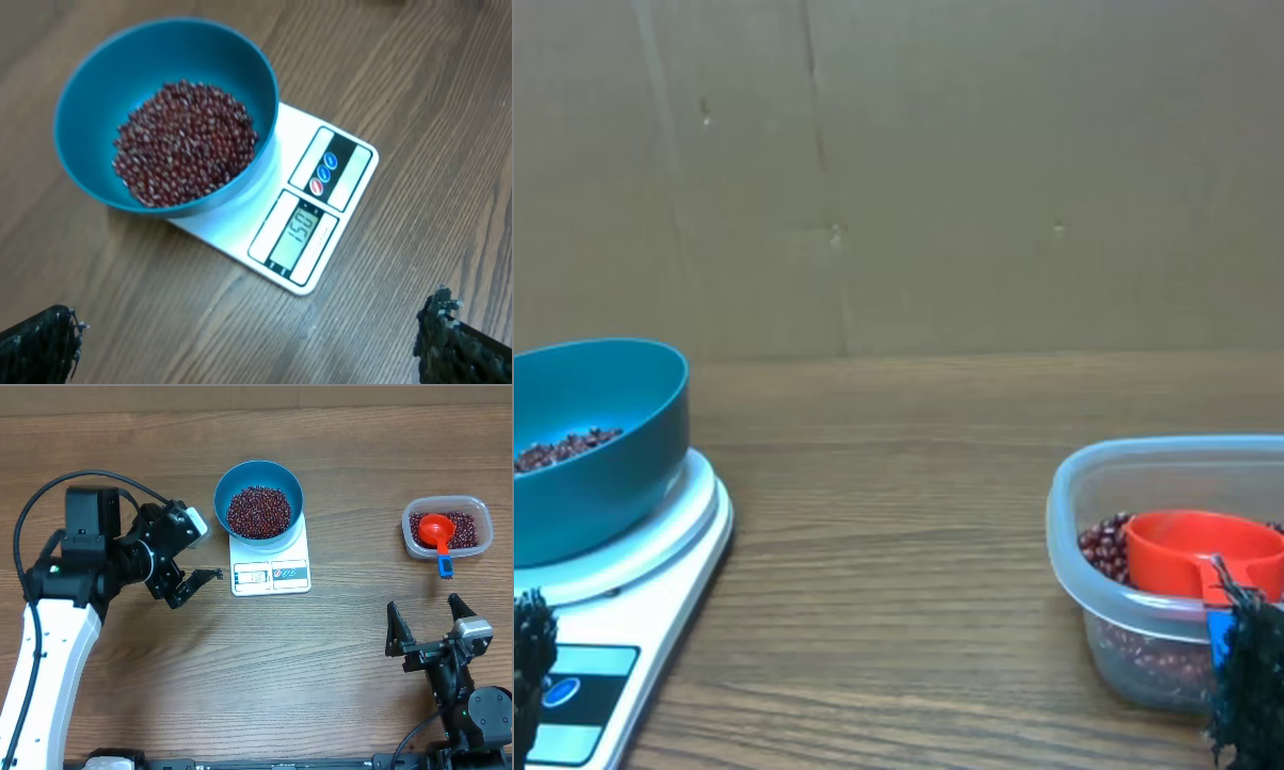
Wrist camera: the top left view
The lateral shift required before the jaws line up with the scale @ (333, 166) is 2.9 in to the right.
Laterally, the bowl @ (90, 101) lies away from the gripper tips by 5.3 in to the left.
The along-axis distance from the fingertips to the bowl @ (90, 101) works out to 9.1 in.
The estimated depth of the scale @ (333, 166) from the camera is 12.7 in.
